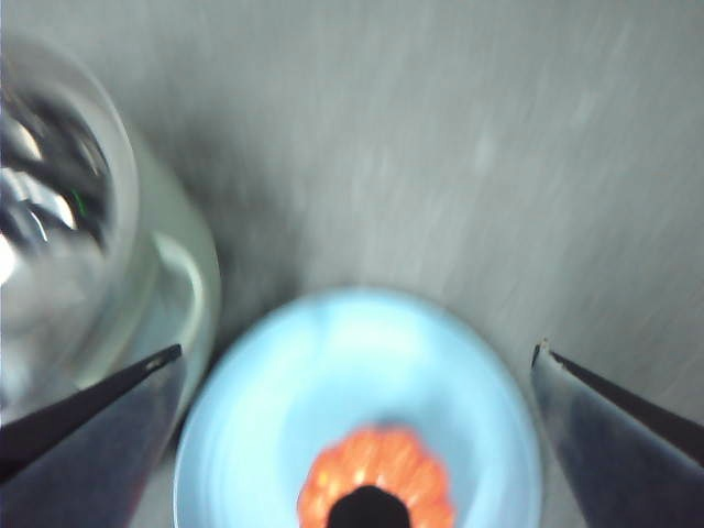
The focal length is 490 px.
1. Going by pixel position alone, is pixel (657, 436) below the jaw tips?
Yes.
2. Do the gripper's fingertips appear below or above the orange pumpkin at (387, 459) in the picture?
Above.
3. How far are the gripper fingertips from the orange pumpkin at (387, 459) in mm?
Approx. 131 millimeters.
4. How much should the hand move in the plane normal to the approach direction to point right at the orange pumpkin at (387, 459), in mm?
13 millimeters to the right, 106 millimeters down.
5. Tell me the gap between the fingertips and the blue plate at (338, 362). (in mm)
Approx. 193 millimeters.
